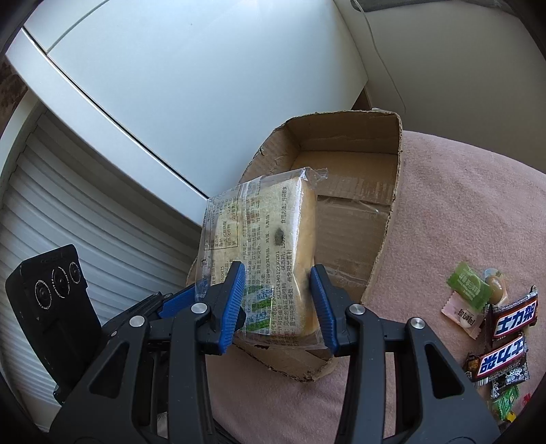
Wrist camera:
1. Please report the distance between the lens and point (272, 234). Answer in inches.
5.1 in.
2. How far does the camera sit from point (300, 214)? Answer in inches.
5.0 in.
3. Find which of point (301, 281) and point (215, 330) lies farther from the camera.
Point (301, 281).
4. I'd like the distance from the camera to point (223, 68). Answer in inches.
10.0 in.
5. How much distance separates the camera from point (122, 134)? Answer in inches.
7.4 in.
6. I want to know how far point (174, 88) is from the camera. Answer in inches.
8.6 in.
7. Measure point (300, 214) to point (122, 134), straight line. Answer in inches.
8.8 in.
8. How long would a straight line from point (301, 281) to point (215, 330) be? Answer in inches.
2.3 in.
